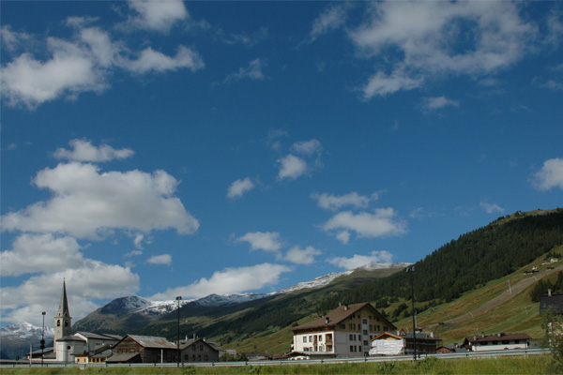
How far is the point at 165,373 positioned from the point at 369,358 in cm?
2115

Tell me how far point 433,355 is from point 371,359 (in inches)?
243

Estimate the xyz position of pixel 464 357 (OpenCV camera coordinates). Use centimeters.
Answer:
(1642, 1524, 4525)

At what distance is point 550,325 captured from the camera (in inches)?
1233

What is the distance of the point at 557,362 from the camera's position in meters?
31.2

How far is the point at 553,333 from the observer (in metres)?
31.0

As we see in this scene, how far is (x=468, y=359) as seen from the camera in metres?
42.8

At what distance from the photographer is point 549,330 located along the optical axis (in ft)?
102

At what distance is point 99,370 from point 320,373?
27679 millimetres

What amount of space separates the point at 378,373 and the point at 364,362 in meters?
6.47

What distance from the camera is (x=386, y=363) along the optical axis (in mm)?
44875

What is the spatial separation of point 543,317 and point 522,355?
14228 millimetres

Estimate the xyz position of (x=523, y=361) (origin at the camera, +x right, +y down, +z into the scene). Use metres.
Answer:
(18.63, 13.42, 39.00)

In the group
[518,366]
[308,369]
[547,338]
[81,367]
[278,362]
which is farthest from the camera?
[81,367]

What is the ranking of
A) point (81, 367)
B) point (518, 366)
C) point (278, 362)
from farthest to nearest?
1. point (81, 367)
2. point (278, 362)
3. point (518, 366)

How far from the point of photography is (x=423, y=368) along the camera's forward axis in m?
40.4

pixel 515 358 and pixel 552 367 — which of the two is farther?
pixel 515 358

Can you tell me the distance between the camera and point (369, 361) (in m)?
50.1

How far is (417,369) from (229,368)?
19.9 meters

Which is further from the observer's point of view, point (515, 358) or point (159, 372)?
point (159, 372)

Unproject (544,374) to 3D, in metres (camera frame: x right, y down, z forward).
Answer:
(17.08, 12.15, 32.81)

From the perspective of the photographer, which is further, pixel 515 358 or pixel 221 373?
pixel 221 373

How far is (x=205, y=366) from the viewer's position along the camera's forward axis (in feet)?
193
